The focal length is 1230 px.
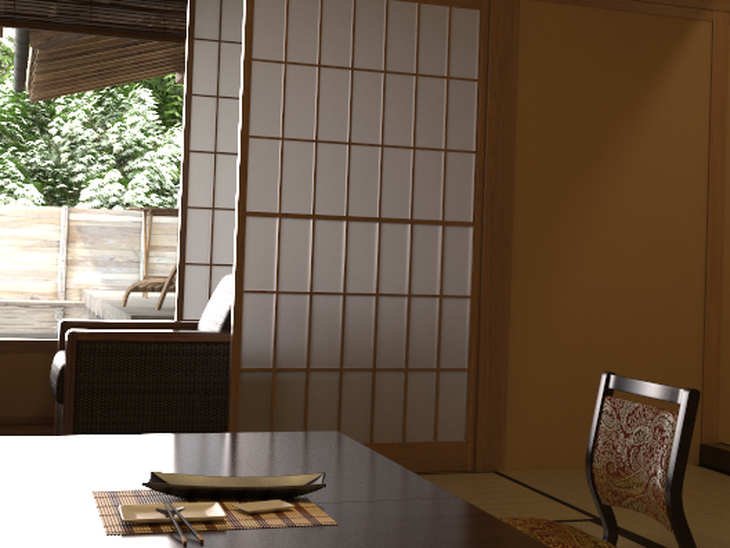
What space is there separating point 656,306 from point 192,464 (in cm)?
285

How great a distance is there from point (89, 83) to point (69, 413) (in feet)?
21.3

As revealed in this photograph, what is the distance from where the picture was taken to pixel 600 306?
5106 millimetres

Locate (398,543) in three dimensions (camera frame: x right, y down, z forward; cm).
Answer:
(6, 45, 210)

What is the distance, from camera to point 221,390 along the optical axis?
5040mm

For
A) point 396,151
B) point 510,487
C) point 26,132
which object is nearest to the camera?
point 510,487

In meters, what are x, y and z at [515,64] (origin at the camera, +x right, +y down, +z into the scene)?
(0.61, -0.86, 4.97)

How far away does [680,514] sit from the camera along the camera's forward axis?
295cm

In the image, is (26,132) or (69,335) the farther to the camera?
(26,132)

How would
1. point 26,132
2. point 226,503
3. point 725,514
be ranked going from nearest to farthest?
1. point 226,503
2. point 725,514
3. point 26,132

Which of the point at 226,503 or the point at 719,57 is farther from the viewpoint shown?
the point at 719,57

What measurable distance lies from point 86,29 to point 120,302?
3284 mm

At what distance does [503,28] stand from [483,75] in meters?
0.21

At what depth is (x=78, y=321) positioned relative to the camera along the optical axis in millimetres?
5617

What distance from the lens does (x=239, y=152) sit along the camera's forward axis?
4.70 metres

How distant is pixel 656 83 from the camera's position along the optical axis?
516cm

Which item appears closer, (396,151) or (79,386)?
(79,386)

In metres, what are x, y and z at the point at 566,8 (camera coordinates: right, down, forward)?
(0.84, -1.11, 5.04)

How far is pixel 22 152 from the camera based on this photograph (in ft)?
53.3

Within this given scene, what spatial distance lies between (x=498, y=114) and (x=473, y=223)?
458 millimetres

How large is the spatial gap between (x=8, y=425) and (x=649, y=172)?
324cm

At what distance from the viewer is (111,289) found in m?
12.2

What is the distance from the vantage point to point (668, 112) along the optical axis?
17.0 ft
